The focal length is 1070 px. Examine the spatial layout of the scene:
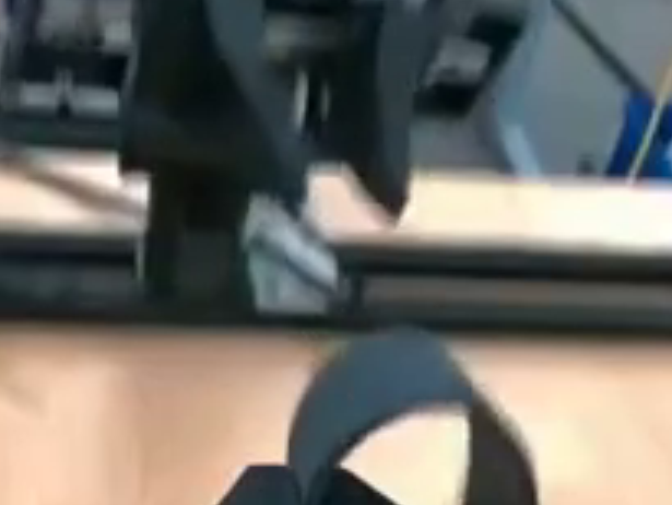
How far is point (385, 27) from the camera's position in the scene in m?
0.363

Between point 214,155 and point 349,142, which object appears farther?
point 214,155

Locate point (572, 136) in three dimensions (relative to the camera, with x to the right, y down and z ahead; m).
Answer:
(0.577, -0.287, 2.796)

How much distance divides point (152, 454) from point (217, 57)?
22.9 cm

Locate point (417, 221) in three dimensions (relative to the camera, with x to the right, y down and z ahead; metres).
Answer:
(0.050, -0.019, 0.703)

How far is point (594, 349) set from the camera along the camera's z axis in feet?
2.071

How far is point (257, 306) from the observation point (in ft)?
1.910

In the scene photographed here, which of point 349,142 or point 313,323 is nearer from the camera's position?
point 349,142

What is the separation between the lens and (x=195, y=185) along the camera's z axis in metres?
0.548

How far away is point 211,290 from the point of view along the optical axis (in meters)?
0.576

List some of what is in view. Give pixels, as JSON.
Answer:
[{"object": "dark rubber band", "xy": [424, 427]}]

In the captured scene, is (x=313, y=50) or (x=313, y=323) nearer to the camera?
(x=313, y=50)

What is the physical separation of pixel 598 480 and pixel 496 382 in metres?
0.079

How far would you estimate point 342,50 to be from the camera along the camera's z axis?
37.9 centimetres

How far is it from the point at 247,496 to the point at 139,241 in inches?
20.47

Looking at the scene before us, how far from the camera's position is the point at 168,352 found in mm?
561

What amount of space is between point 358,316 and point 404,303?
0.029 m

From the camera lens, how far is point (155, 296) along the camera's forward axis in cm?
57.3
